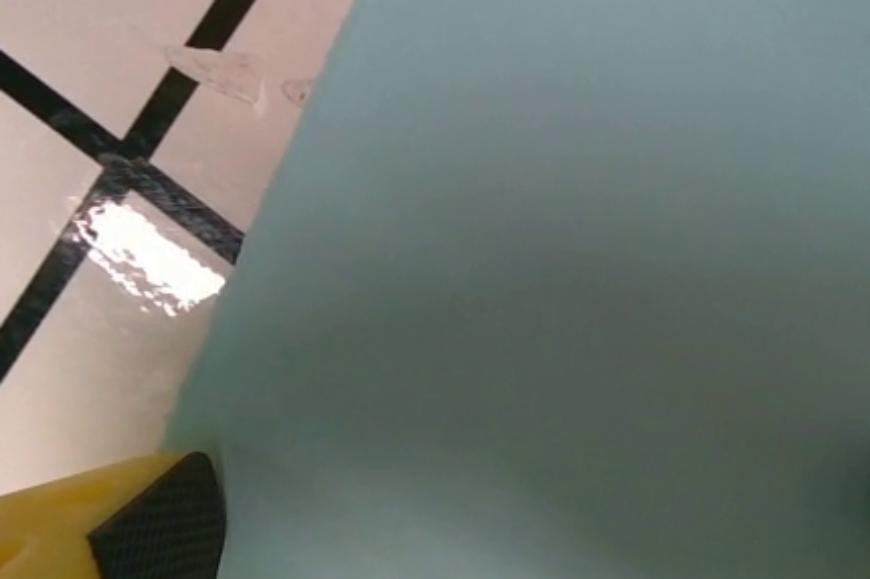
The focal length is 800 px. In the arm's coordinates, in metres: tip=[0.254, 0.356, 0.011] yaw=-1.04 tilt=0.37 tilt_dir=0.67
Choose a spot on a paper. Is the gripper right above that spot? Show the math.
Paper: at (765, 108)
Going straight down, the gripper lands at: (560, 483)
Error right in the image ≈ 0.023 m
Error up in the image ≈ 0.043 m
Image right, in the arm's axes = (cos(yaw), sin(yaw)) = (cos(-1.04), sin(-1.04)) = (0.506, -0.862)
Image up, in the arm's axes = (-sin(yaw), cos(yaw)) = (0.862, 0.506)
Move = error right · image right + error up · image up = 0.023 · (0.506, -0.862) + 0.043 · (0.862, 0.506) = (0.049, 0.002) m
New position = tip + move = (0.254, 0.356) + (0.049, 0.002) = (0.303, 0.358) m
Distance to move = √(0.049² + 0.002²) = 0.049 m
Lined up (within 0.02 m)? 0.049 ≥ 0.02, so no
